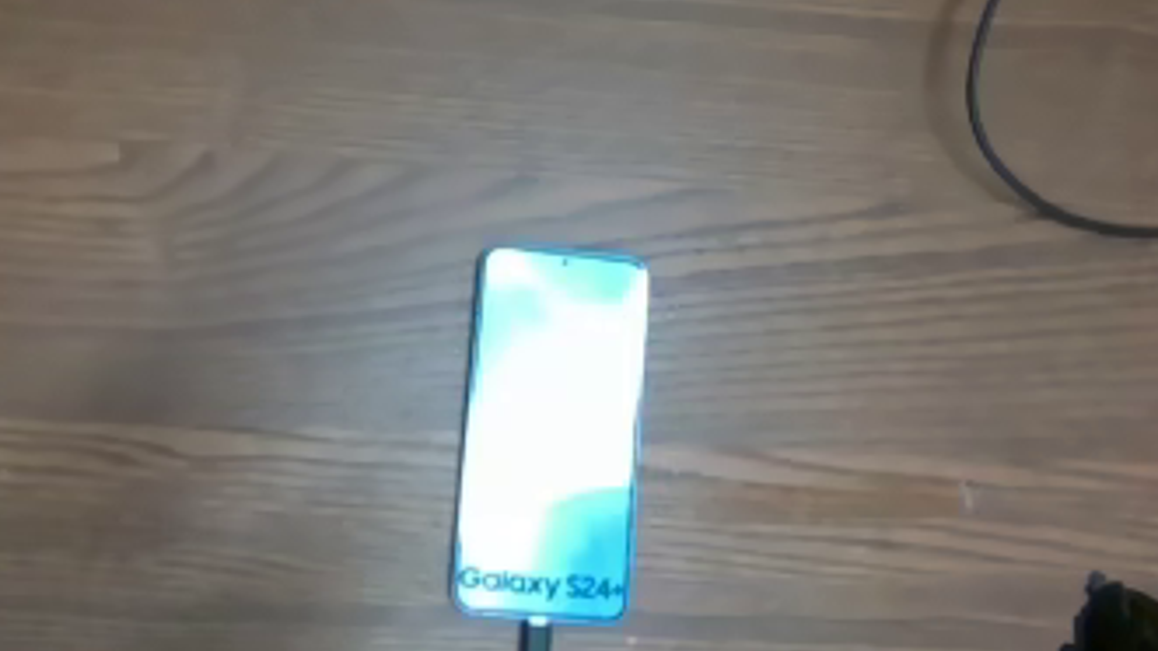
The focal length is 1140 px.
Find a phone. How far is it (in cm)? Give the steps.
Position in the image: (561, 334)
Edges: (537, 616), (569, 250)
Span in the image = sqrt((569 - 537)^2 + (616 - 250)^2) = 367 px
Real span: about 15.8 cm
Distance from the camera = focal length * real span / span in the image = 1140 * 15.8 / 367 = 49.1 cm
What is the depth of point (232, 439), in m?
0.483
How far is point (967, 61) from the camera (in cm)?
56.5
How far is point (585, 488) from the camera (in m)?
0.490
